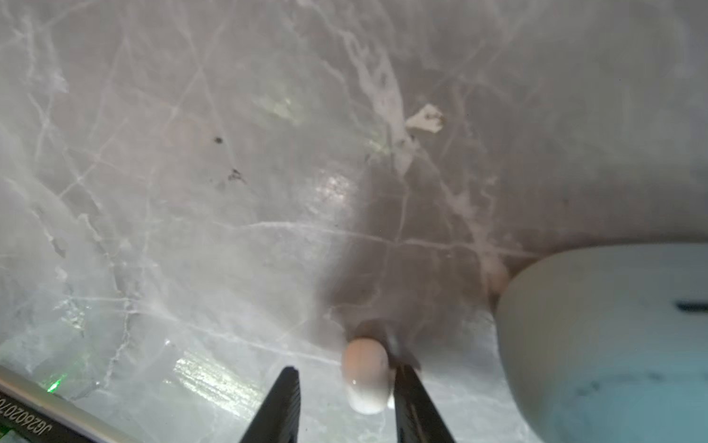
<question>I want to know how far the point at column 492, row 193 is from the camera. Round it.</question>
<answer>7 centimeters</answer>
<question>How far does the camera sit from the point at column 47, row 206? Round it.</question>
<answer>11 centimeters</answer>
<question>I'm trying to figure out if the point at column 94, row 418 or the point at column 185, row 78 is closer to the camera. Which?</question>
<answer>the point at column 185, row 78</answer>
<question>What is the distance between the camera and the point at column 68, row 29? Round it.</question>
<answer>8 centimeters</answer>
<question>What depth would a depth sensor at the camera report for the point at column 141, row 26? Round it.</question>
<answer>8 centimeters</answer>
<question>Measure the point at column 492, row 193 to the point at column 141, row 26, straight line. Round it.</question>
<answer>9 centimeters</answer>
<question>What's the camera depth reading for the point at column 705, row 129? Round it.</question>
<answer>6 centimeters</answer>
